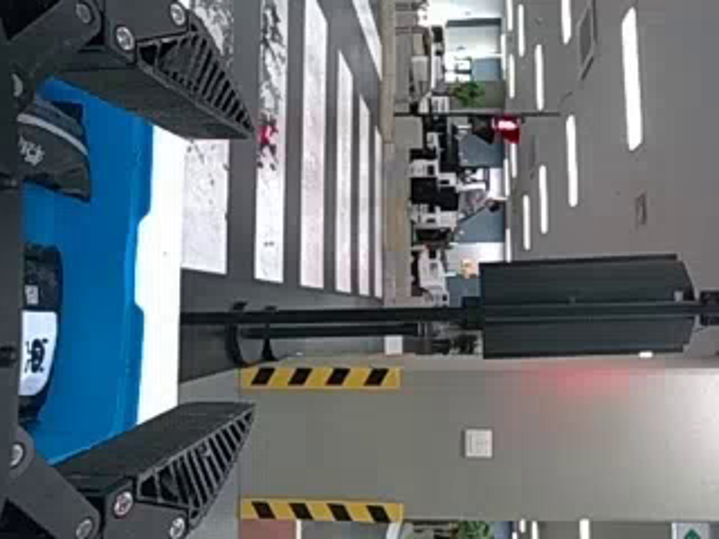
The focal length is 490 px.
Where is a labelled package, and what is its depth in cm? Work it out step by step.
Pixel: (41, 326)
Edge pixels: (39, 412), (44, 248)
Apparent size = √((44 − 39)² + (412 − 248)²) = 164 px
True size ≈ 13.3 cm
Depth = focal length × true size / apparent size = 490 × 13.3 / 164 = 39.7 cm
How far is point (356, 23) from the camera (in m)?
5.097
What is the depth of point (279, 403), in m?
2.411
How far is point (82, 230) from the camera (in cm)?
41.1
